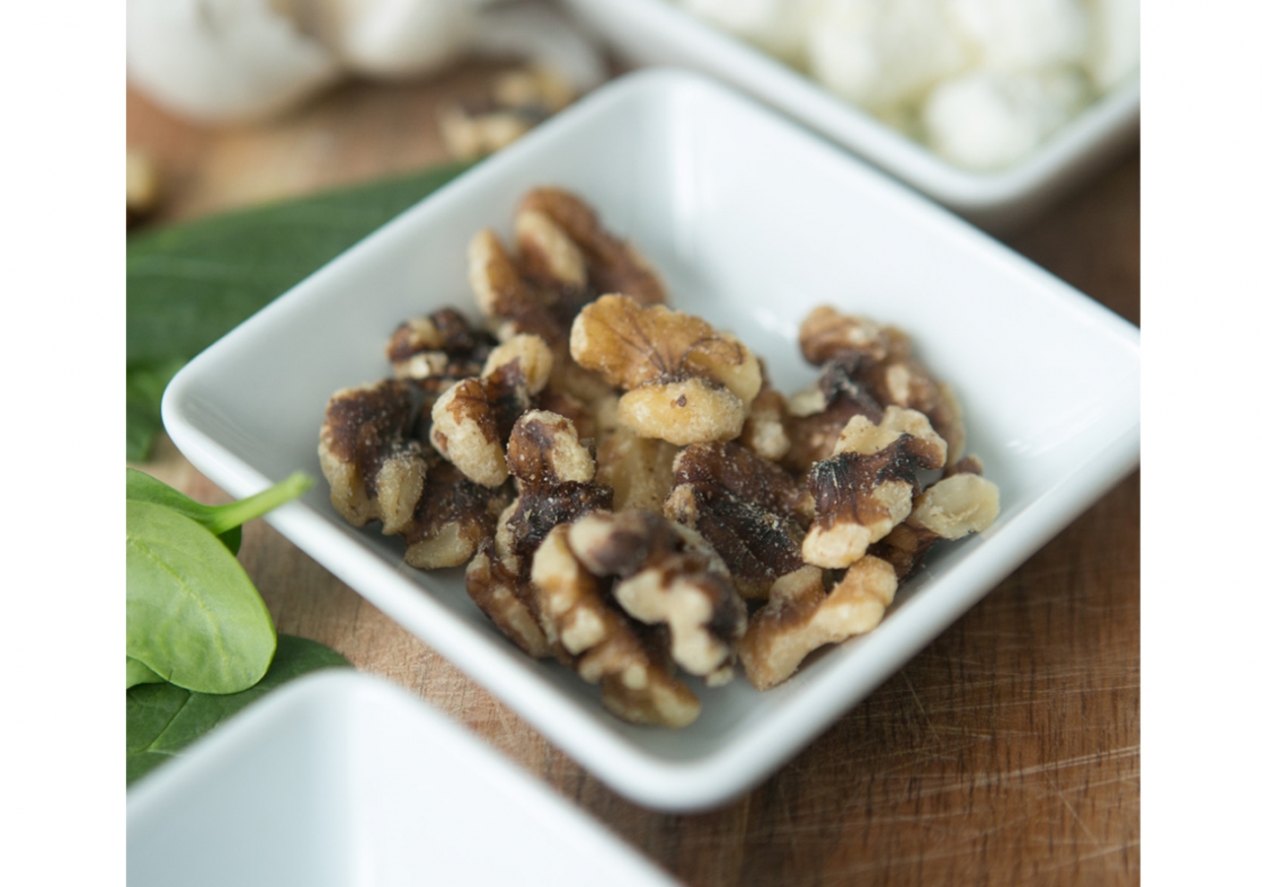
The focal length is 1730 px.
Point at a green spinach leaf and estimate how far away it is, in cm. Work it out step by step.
Position in the image: (237, 275)
Opposite edges: (127, 351), (460, 165)
Size in the image = sqrt((460 - 127)^2 + (351 - 165)^2) = 381 px
True size: about 6.3 cm
Depth = focal length * true size / size in the image = 1730 * 6.3 / 381 = 28.6 cm
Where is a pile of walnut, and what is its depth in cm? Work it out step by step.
Position in the image: (648, 471)
Opposite edges: (334, 395), (986, 526)
Size in the image = sqrt((986 - 334)^2 + (526 - 395)^2) = 665 px
True size: about 8.8 cm
Depth = focal length * true size / size in the image = 1730 * 8.8 / 665 = 22.9 cm
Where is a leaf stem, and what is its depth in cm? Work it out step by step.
Position in the image: (257, 504)
Opposite edges: (206, 527), (311, 478)
Size in the image = sqrt((311 - 206)^2 + (527 - 478)^2) = 116 px
True size: about 1.4 cm
Depth = focal length * true size / size in the image = 1730 * 1.4 / 116 = 20.9 cm
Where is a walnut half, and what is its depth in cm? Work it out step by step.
Position in the image: (603, 641)
Opposite edges: (535, 553), (671, 724)
Size in the image = sqrt((671 - 535)^2 + (724 - 553)^2) = 218 px
True size: about 2.7 cm
Depth = focal length * true size / size in the image = 1730 * 2.7 / 218 = 21.4 cm
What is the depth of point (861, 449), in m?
0.228
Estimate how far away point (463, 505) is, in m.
0.232
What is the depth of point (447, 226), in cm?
26.2
